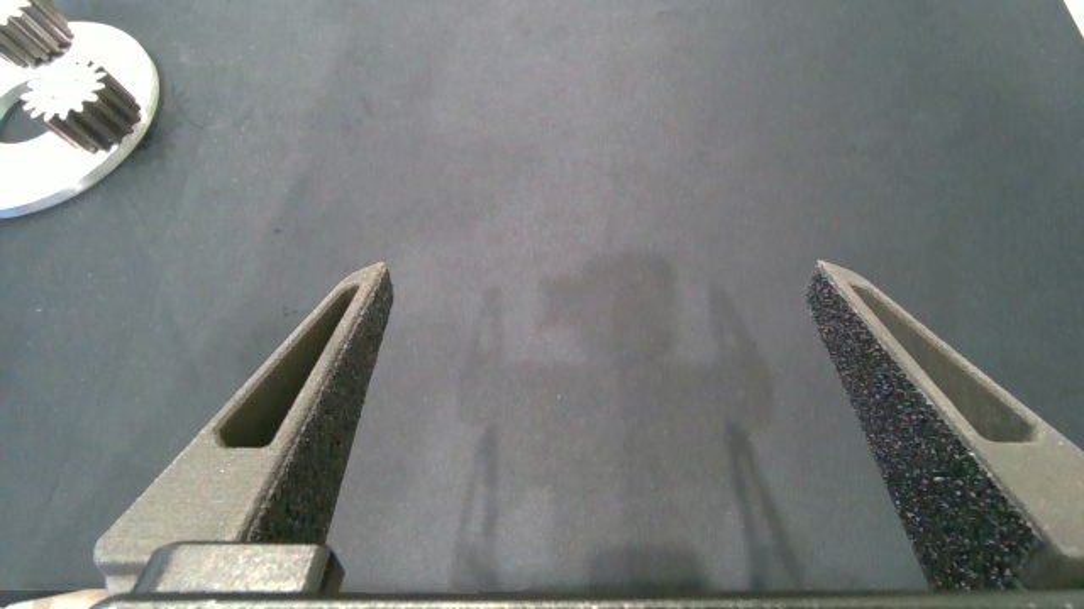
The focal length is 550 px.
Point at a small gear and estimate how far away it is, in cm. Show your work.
Location: (77, 100)
Endpoints: (60, 136), (104, 70)
Apparent span = sqrt((104 - 60)^2 + (136 - 70)^2) = 79 px
True span ≈ 4.1 cm
Distance = focal length * true span / apparent span = 550 * 4.1 / 79 = 28.5 cm
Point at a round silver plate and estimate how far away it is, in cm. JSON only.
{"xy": [51, 170], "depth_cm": 29.7}
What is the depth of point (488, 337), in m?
0.247
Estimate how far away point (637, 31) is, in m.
0.312
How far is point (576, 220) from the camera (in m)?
0.266
